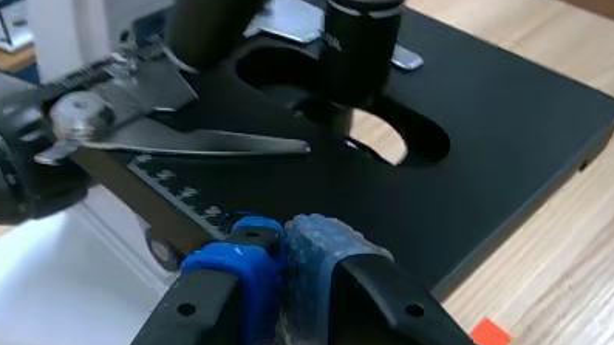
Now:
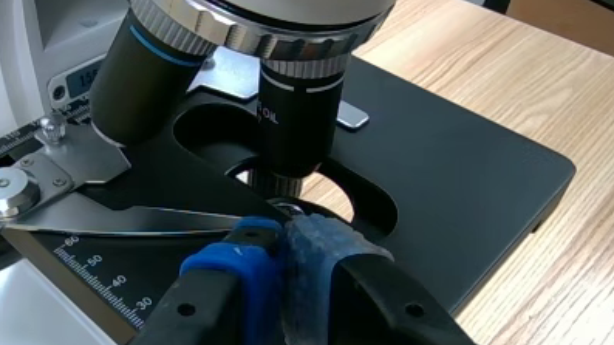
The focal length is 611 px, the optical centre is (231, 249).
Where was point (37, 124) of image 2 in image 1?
[108, 59]
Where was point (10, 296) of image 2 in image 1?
[64, 241]
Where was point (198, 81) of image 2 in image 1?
[258, 25]
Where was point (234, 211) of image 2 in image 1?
[294, 136]
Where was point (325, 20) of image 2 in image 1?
out of view
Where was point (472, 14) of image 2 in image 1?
out of view
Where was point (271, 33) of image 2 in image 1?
out of view
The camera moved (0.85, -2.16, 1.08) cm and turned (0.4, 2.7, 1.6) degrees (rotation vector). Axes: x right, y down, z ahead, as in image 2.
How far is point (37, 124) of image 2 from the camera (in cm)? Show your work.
Match in image 1: (108, 59)
Lens distortion: small
Without the rotation = (108, 59) rotated by (-0.4, -2.7, -1.6) degrees = (73, 66)
Shift in y = 66 - 124 = -58 px
Pixels from centre = 66 - 249 = -183 px
Depth = (focal length * move down - pixels from centre * move ahead) / shift = (611 * (-2.16) - (-183) * 1.08) / (-58) = (-1319.76 - (-197.64)) / (-58) = -1122.12 / (-58) = 19.3 cm
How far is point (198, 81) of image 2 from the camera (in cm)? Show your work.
Match in image 1: (258, 25)
Lens distortion: small
Without the rotation = (258, 25) rotated by (-0.4, -2.7, -1.6) degrees = (223, 30)
Shift in y = 30 - 81 = -51 px
Pixels from centre = 30 - 249 = -219 px
Depth = (focal length * move down - pixels from centre * move ahead) / shift = (611 * (-2.16) - (-219) * 1.08) / (-51) = (-1319.76 - (-236.52)) / (-51) = -1083.24 / (-51) = 21.2 cm
